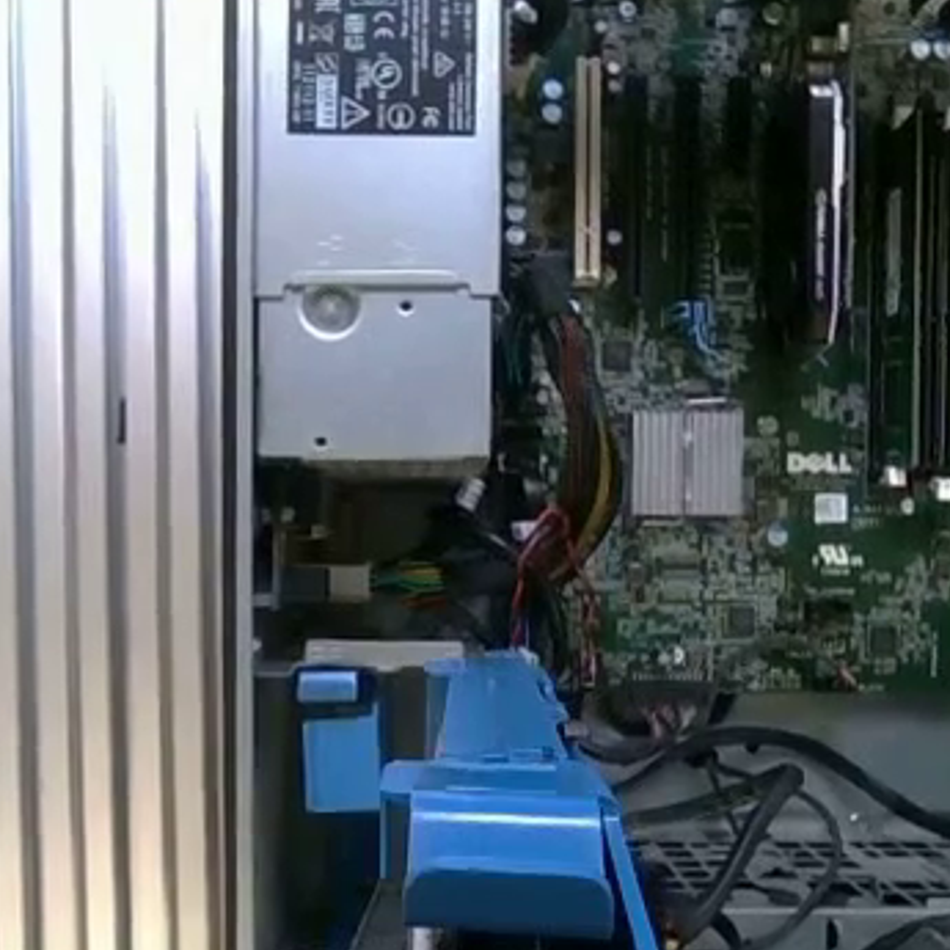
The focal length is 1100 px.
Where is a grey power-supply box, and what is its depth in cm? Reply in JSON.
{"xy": [375, 353], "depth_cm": 29.0}
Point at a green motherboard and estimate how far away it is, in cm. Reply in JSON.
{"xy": [901, 408], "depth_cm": 41.3}
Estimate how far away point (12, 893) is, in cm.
45.0
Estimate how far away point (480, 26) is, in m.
0.288
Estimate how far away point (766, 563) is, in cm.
43.7
